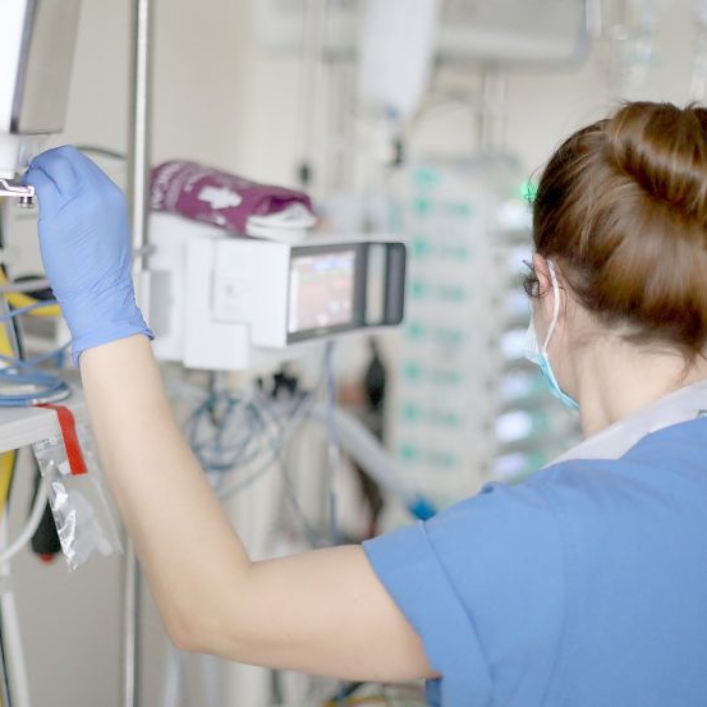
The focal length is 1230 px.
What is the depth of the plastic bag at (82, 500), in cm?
120.7
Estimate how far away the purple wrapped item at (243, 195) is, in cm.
164.8
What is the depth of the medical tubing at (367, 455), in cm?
214.5
